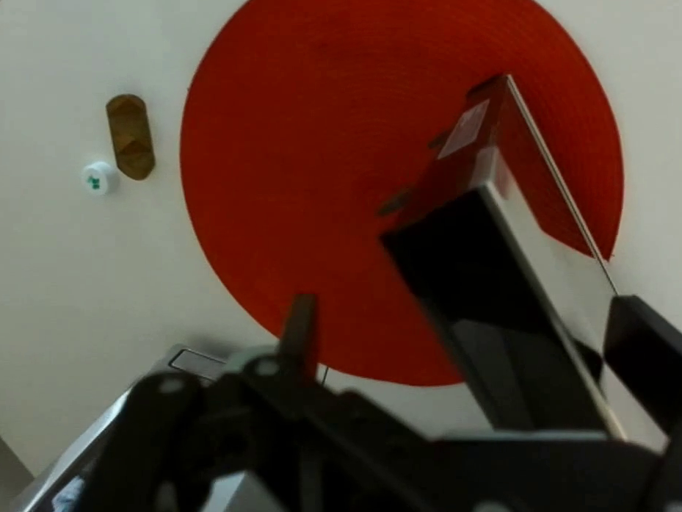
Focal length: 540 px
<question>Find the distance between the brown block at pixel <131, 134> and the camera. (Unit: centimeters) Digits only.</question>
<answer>48.0</answer>
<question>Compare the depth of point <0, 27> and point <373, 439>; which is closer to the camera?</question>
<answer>point <373, 439></answer>
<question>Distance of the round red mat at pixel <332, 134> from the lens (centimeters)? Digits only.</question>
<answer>44.3</answer>
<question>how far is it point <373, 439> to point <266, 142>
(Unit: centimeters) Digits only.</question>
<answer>40.4</answer>
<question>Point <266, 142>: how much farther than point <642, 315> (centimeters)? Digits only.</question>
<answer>32.5</answer>
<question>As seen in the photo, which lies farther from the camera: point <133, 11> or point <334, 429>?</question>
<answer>point <133, 11></answer>
